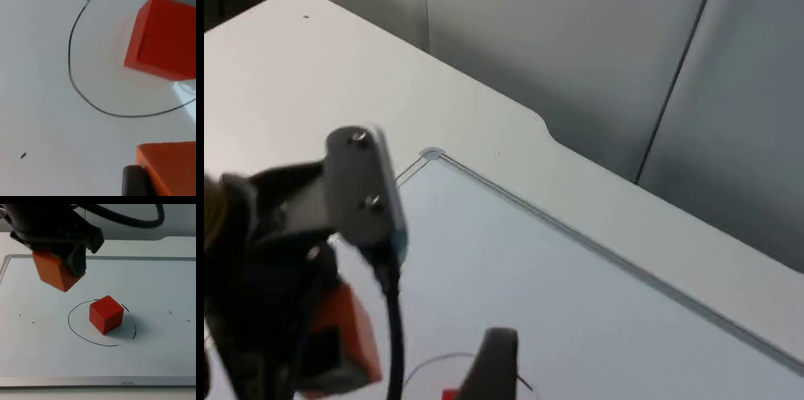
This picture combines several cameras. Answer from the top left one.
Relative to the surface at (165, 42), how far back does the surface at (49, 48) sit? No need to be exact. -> 48 millimetres
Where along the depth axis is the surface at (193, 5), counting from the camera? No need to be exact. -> 302 millimetres
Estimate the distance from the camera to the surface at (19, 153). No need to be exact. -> 292 millimetres
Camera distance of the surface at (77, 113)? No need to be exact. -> 295 millimetres
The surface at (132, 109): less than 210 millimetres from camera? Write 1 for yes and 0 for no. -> 0
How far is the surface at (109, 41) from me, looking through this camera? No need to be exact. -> 295 millimetres
